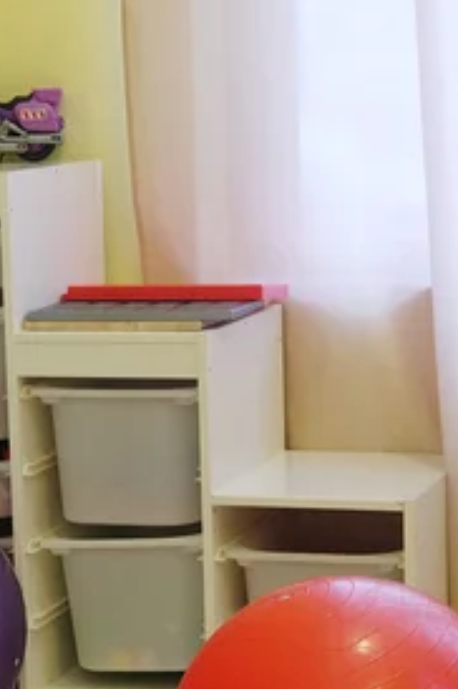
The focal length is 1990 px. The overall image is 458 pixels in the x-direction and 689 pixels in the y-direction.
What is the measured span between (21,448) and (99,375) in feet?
0.66

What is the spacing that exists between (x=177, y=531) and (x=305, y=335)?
44 cm

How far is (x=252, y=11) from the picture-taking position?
142 inches

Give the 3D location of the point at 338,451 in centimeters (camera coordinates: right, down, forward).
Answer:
(20, 20, 373)

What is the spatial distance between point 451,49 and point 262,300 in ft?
1.80

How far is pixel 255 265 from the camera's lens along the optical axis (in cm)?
368

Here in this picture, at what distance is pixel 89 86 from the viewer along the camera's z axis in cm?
380

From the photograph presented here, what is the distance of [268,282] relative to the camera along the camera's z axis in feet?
12.1

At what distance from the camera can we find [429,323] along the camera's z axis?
143 inches

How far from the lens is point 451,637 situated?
2543 mm

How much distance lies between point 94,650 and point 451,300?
0.89 metres

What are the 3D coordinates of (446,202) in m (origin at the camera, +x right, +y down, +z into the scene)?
(0.37, -0.24, 3.43)

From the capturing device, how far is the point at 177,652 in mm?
3536

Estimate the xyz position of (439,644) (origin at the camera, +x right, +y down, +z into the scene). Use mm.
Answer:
(264, 378, 2514)

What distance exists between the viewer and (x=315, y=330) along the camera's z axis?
145 inches

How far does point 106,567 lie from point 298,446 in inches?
18.2

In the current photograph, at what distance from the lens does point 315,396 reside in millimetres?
3722

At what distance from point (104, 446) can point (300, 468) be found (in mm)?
365
